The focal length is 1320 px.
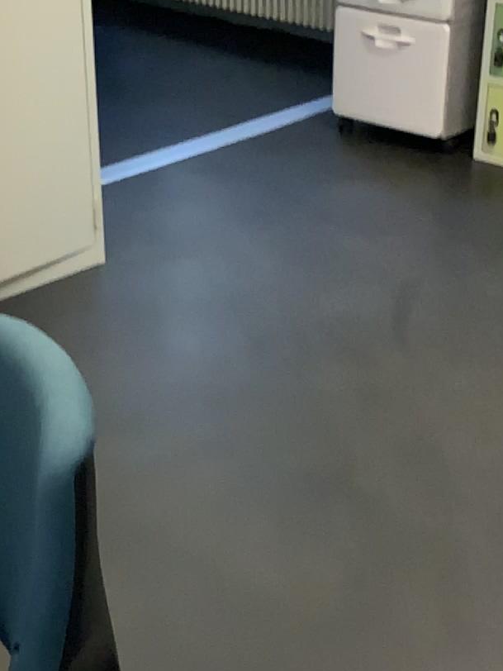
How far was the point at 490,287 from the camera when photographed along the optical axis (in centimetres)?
361

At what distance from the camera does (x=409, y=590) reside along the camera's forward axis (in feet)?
7.83

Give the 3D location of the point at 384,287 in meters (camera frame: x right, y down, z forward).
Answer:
(0.36, -0.13, 3.60)

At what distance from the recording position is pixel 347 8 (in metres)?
4.58

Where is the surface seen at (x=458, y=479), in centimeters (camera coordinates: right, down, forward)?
(43, 30, 273)

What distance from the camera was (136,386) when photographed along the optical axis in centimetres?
308

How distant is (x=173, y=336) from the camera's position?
3.32 meters

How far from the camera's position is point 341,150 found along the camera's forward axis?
15.1 ft

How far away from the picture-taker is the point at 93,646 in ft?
4.19

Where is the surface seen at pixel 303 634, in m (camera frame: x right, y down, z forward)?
(0.09, 0.52, 2.28)

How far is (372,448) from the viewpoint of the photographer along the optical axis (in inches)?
112

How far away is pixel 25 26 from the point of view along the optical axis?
338 cm
